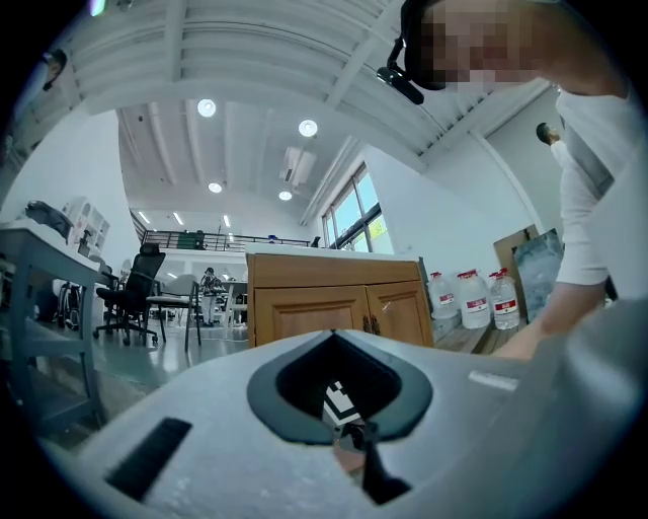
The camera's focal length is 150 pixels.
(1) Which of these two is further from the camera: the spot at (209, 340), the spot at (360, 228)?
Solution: the spot at (360, 228)
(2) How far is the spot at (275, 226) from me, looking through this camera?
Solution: 7.14 m
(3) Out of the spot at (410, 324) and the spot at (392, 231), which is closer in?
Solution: the spot at (410, 324)
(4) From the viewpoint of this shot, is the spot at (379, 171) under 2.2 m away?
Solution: no
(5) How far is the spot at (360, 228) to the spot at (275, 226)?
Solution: 4.42 m
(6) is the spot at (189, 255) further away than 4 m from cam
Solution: yes
